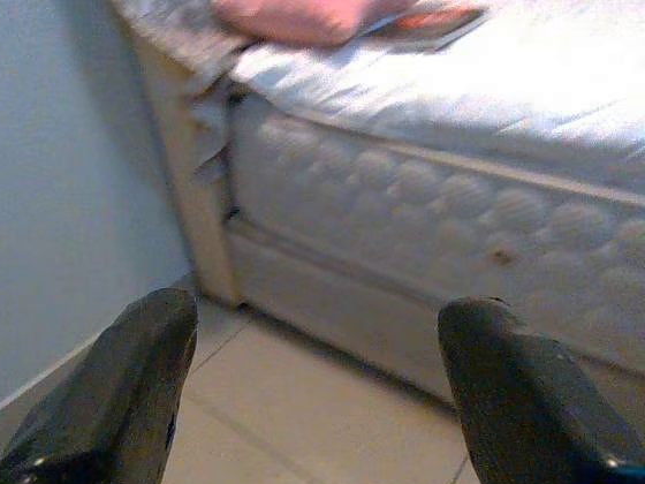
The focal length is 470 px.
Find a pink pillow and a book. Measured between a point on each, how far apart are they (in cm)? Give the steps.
Pink pillow: at (308, 22), depth ≈ 72.2 cm
Book: at (418, 31), depth ≈ 74.8 cm
Offset across the image ≈ 17.8 cm
Depth offset = 74.8 - 72.2 = 2.6 cm
Total distance = sqrt(offset across the image^2 + depth offset^2) = sqrt(17.8^2 + 2.6^2) = 18.0 cm
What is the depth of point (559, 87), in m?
0.55
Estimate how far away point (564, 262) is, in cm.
56.4
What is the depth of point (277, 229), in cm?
88.0
